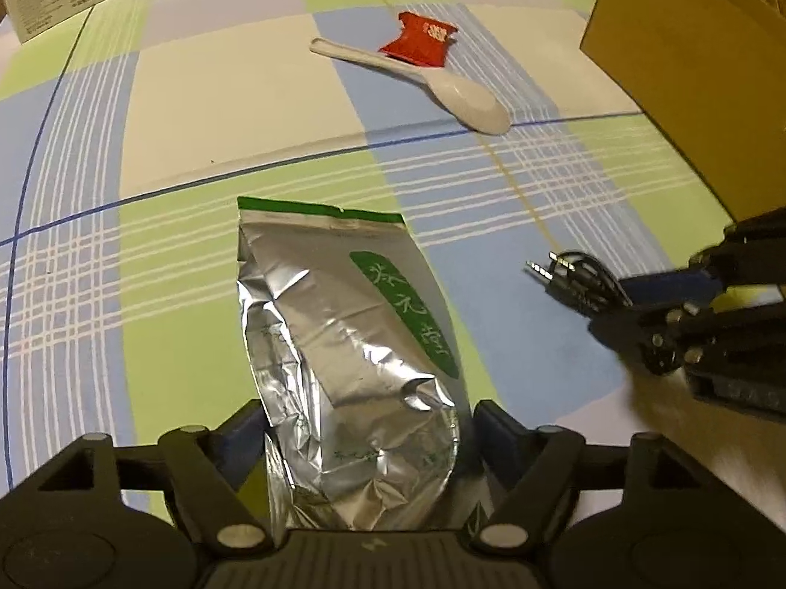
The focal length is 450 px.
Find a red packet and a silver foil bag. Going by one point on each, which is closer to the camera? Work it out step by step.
Red packet: at (423, 42), depth ≈ 27.4 cm
Silver foil bag: at (346, 325), depth ≈ 13.1 cm
Compare the depths: 13.1 < 27.4
Closer: silver foil bag
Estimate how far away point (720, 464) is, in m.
0.164
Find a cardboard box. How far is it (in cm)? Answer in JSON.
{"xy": [697, 18], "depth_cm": 20.3}
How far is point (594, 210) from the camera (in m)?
0.236
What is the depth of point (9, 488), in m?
0.136
